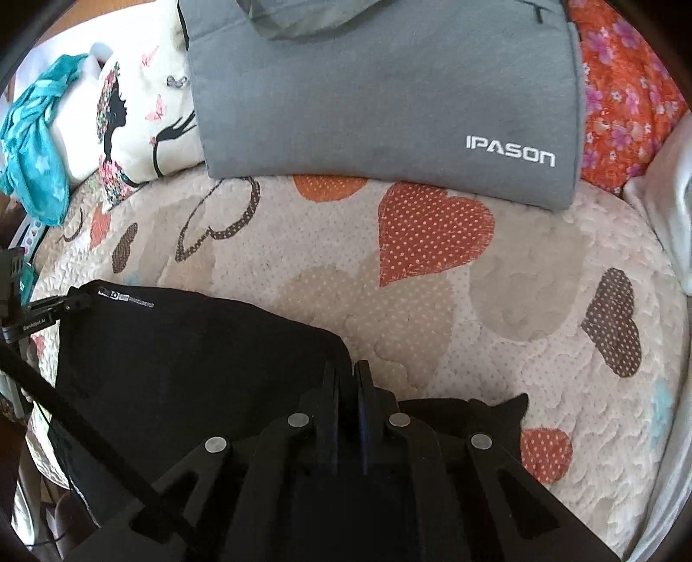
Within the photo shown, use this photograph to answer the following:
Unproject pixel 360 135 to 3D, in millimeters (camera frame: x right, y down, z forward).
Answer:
(14, -128, 182)

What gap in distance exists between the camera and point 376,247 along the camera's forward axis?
0.579 feet

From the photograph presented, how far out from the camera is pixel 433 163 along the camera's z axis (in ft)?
0.568

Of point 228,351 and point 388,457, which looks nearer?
point 388,457

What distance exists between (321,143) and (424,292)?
0.491ft

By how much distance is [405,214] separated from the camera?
0.598ft

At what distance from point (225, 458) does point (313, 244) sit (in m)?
0.154

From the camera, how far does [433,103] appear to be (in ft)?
0.478

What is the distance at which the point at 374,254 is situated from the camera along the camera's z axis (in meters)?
0.175

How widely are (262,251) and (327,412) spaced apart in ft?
0.486

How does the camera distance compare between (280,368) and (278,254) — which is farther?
(278,254)

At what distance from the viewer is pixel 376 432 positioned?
0.247 feet

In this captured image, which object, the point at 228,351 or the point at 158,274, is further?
the point at 158,274

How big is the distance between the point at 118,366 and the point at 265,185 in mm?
225

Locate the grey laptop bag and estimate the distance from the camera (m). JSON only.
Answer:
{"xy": [380, 95], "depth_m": 0.156}

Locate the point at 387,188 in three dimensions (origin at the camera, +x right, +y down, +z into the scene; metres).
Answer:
(0.036, -0.086, 0.196)

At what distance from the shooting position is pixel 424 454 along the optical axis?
0.062 m

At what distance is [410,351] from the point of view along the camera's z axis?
146mm
